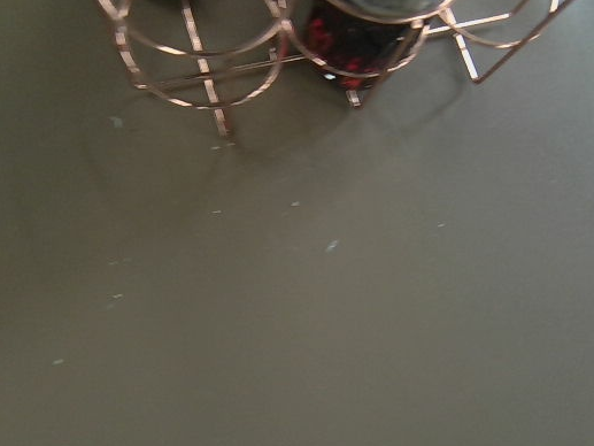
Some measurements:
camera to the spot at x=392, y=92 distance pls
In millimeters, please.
361 millimeters
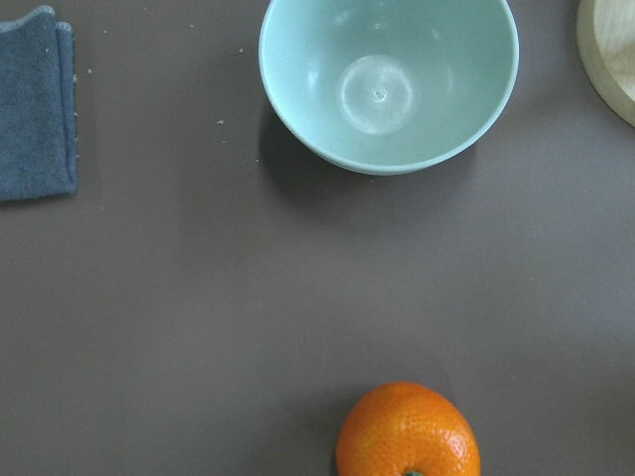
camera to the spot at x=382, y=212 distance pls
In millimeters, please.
286 millimeters
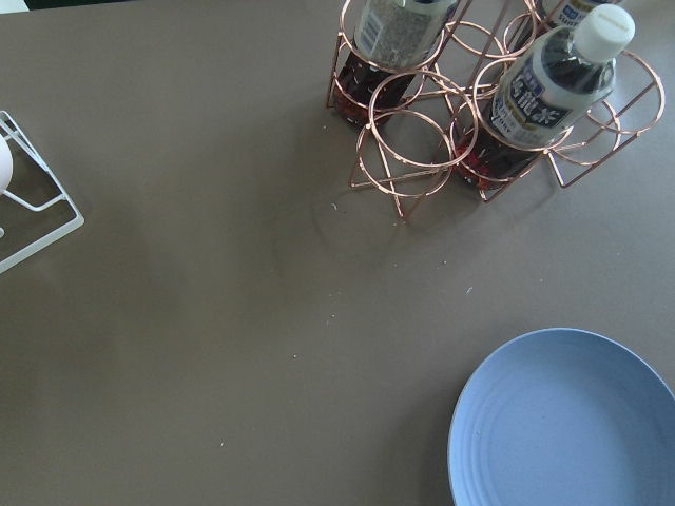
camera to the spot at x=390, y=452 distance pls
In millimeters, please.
415 millimeters
